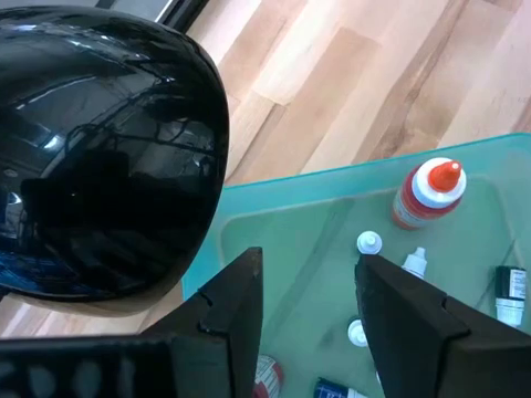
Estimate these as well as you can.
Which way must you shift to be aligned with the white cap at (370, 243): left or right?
right

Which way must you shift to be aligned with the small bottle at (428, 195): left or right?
right

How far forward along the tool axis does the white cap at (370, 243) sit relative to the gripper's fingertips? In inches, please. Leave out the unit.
5.4

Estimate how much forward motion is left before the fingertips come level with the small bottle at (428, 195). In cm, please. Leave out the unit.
9.5

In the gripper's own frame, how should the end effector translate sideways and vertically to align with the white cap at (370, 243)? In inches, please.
right 2.1 / down 2.4

